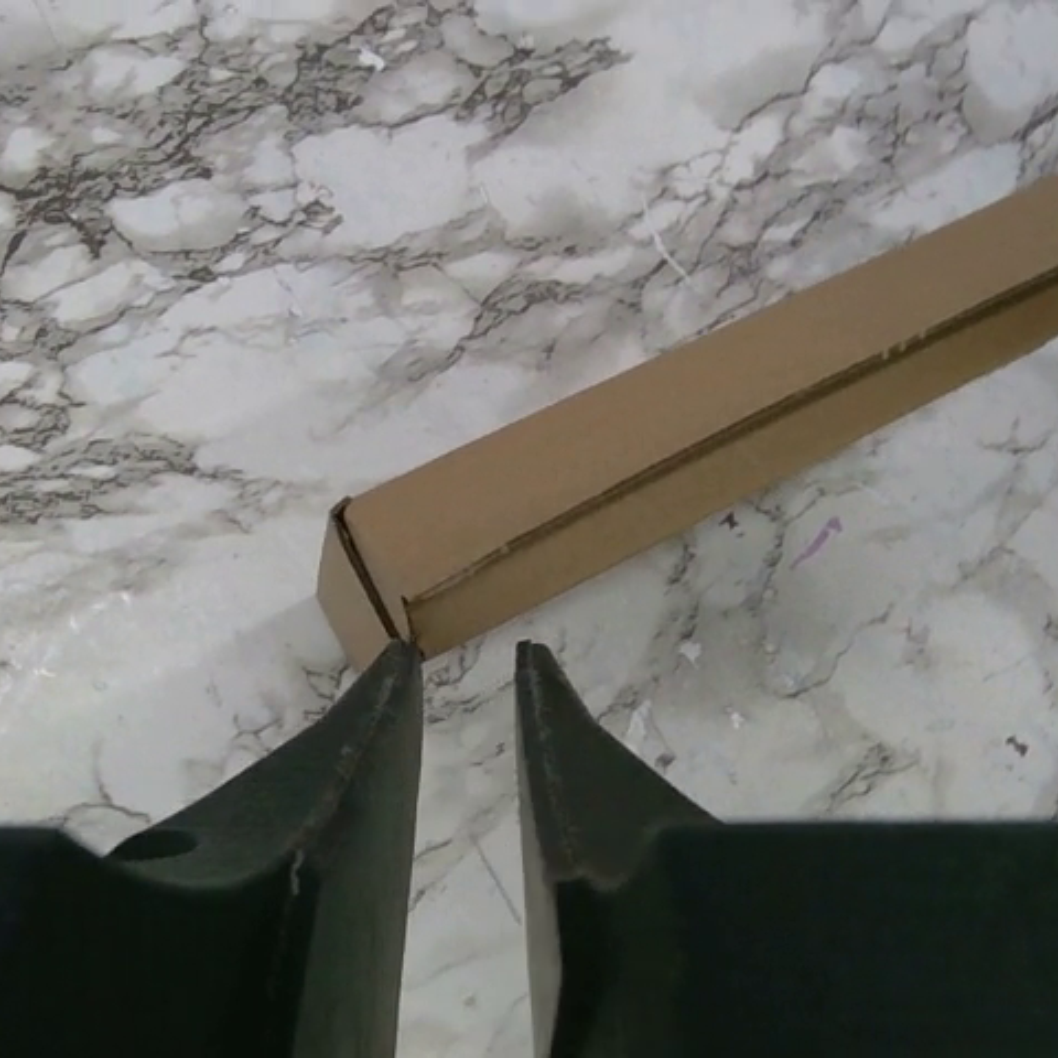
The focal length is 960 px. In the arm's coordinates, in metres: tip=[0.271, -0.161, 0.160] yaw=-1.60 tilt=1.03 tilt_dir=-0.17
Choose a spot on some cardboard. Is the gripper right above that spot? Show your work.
Cardboard: pixel (494, 527)
Where the gripper would land: (373, 670)
Gap right in the image ≈ 0.007 m
Gap up in the image ≈ 0.023 m
Image right, in the arm's axes = (cos(yaw), sin(yaw)) = (cos(-1.60), sin(-1.60)) = (-0.029, -1.000)
Image up, in the arm's axes = (-sin(yaw), cos(yaw)) = (1.000, -0.029)
Move = gap right * image right + gap up * image up = 0.007 * (-0.029, -1.000) + 0.023 * (1.000, -0.029) = (0.023, -0.008) m
Goal = tip + move = (0.271, -0.161) + (0.023, -0.008) = (0.294, -0.169) m
Distance to move = sqrt(0.023^2 + (-0.008)^2) = 0.024 m
Lined up (within 0.02 m)? 0.024 >= 0.02, so no
